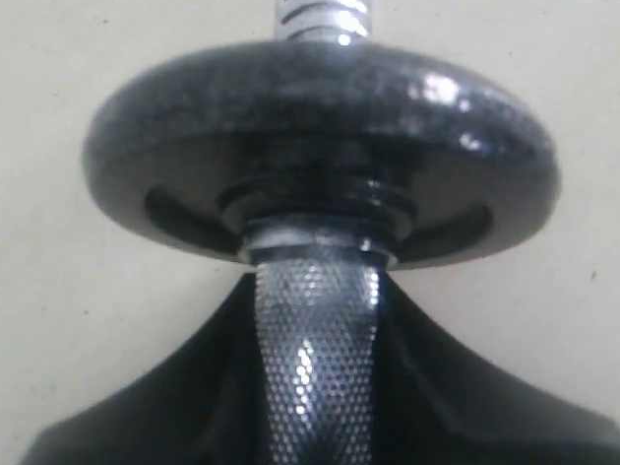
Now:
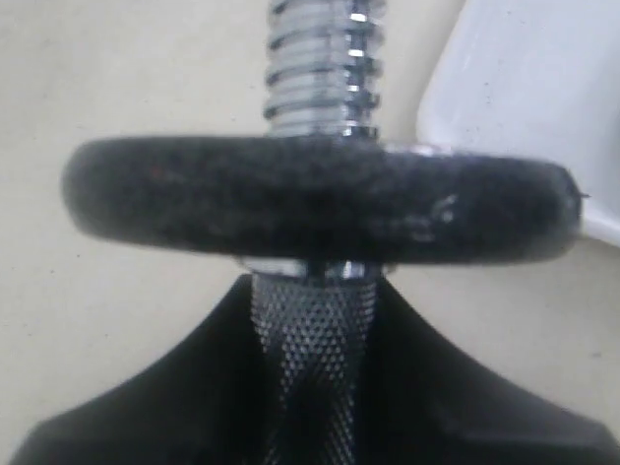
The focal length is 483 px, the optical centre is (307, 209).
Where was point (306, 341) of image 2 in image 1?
moved
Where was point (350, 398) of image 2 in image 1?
moved
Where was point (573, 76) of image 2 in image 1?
out of view
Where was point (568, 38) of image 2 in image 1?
out of view
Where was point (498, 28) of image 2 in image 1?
out of view
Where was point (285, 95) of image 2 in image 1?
moved
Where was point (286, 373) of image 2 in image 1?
moved
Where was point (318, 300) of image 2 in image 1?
moved
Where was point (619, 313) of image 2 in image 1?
out of view
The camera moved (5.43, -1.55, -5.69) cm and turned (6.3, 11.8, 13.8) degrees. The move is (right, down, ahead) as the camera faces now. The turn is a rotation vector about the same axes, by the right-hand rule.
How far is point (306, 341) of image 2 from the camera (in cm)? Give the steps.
In image 1: it moved, so can't triangulate
Depth by eye ≈ 8.7 cm
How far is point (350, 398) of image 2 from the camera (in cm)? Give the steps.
In image 1: it moved, so can't triangulate
Depth by eye ≈ 8.9 cm
